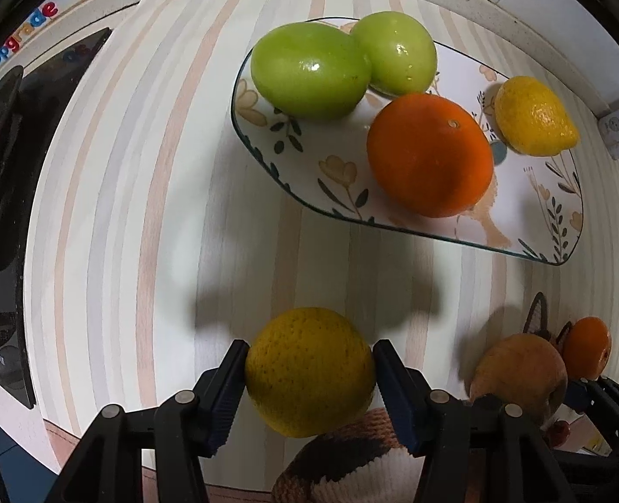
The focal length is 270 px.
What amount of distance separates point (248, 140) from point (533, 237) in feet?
0.641

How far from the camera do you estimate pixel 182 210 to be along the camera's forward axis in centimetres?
14.0

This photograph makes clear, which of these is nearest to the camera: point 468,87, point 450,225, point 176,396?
point 176,396

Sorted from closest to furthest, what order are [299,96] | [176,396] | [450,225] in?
[176,396] < [299,96] < [450,225]

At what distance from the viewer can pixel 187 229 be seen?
0.455 feet

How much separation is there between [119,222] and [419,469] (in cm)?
26.5

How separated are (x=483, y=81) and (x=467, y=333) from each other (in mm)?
197

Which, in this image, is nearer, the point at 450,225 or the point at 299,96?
the point at 299,96

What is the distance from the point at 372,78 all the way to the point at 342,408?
164 mm

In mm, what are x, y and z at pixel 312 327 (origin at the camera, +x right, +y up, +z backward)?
(1, -28, -97)

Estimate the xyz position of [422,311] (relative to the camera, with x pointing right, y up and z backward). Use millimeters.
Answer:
(67, -34, -143)

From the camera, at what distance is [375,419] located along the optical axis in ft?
0.440

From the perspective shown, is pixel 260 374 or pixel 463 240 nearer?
pixel 260 374

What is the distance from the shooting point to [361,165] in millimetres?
142

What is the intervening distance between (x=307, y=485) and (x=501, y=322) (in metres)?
0.175

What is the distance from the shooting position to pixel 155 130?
0.472 ft

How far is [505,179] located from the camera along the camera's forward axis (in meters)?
0.151

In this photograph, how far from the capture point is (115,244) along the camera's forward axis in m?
0.134

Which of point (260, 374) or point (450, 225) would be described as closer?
point (260, 374)

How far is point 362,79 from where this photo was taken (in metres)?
0.105

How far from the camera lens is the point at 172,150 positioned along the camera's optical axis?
14.3 cm

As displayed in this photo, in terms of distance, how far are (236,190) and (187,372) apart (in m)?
0.108

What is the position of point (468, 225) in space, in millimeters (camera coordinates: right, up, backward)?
(91, 17, -133)
